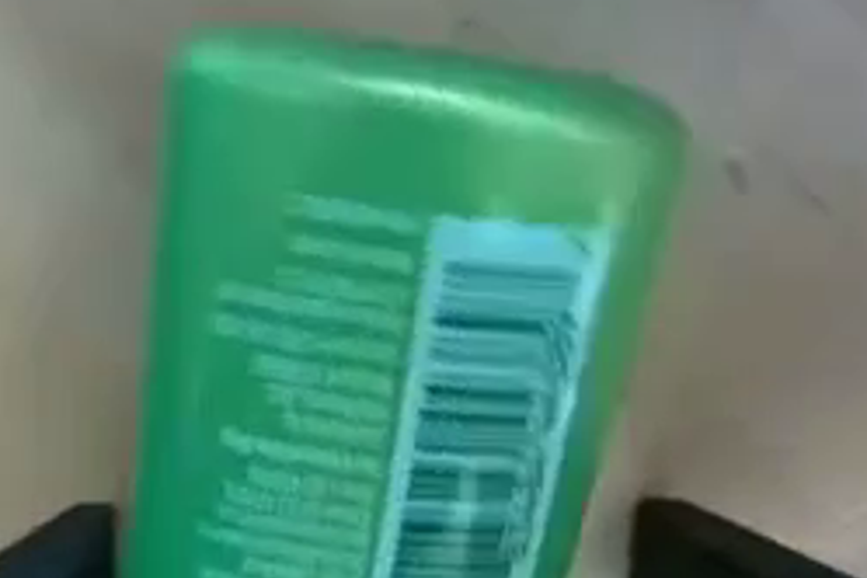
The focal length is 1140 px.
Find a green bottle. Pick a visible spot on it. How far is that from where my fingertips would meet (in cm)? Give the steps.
Where the fingertips would meet: at (408, 567), depth ≈ 10.9 cm
Green bottle: at (416, 196), depth ≈ 7.1 cm
Ahead = object depth - fingertip depth = 7.1 - 10.9 = -3.8 cm
Right of the fingertips ≈ -0.3 cm
Down from the fingertips ≈ -3.0 cm
Straight-line distance = √(ahead² + right² + down²) = √((-3.8)² + (-0.3)² + (-3.0)²) = 4.9 cm
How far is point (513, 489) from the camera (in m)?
0.079
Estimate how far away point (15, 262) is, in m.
0.102
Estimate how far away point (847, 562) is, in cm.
10.6
